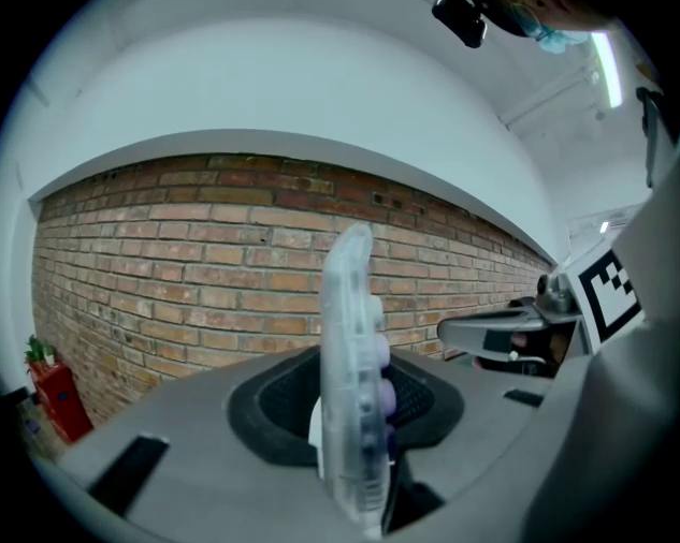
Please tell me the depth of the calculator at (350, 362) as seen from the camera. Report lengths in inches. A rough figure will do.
approx. 3 inches
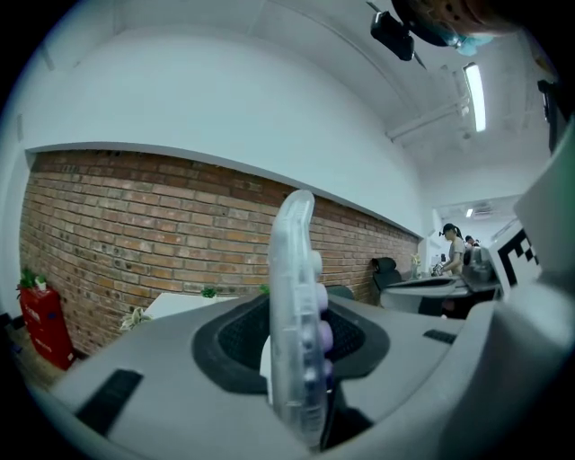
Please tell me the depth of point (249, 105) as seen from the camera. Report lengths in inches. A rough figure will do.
approx. 23 inches
